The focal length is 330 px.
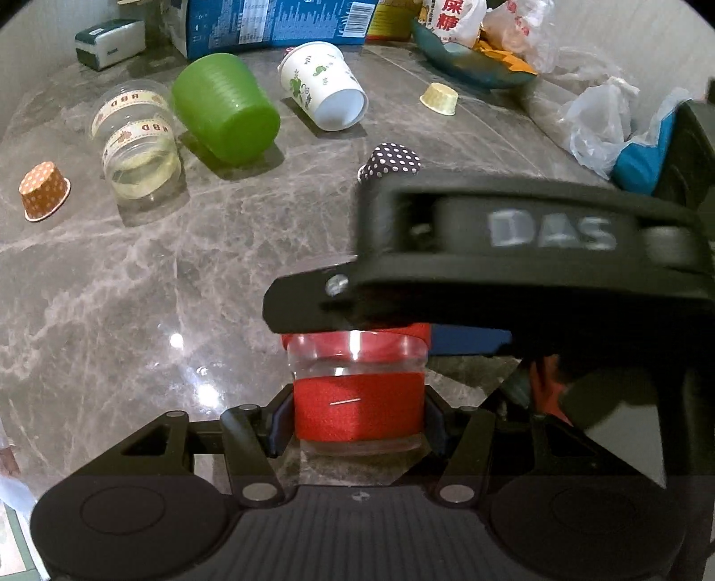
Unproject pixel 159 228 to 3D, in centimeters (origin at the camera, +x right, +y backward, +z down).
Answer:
(-12.6, -18.1, -5.7)

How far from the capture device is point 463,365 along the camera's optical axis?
0.192 metres

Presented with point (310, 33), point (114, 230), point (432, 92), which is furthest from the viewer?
point (310, 33)

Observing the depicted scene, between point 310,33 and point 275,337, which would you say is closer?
point 275,337

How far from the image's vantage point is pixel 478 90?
43.6 cm

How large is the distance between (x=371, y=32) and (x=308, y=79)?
377 mm

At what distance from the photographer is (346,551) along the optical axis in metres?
0.045

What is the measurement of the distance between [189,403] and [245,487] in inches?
4.02

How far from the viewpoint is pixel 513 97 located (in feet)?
1.543

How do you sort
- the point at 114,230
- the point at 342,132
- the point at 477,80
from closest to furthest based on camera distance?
1. the point at 114,230
2. the point at 342,132
3. the point at 477,80

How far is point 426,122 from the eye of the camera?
318 mm

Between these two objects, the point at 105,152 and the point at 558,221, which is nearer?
the point at 558,221

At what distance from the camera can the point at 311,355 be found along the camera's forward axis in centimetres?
12.0

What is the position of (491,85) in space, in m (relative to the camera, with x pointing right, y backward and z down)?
(0.222, -0.419, -0.383)

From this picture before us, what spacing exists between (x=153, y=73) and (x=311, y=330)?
0.429 meters

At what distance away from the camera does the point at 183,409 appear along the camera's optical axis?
5.57 inches

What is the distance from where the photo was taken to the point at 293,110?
271 millimetres

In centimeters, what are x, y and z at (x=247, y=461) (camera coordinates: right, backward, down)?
(-2.6, -7.2, 3.5)

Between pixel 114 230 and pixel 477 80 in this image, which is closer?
pixel 114 230

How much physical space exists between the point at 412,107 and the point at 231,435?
385 millimetres

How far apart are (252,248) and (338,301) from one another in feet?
0.412

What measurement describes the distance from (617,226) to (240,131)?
0.222 m

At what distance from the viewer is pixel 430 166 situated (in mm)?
276
